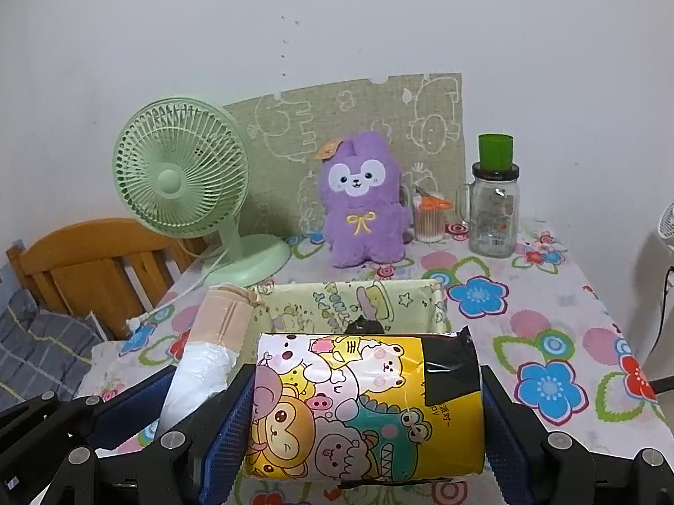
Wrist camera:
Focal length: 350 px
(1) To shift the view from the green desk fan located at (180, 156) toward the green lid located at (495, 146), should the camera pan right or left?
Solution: right
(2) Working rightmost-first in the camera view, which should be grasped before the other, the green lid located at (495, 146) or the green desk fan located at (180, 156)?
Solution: the green lid
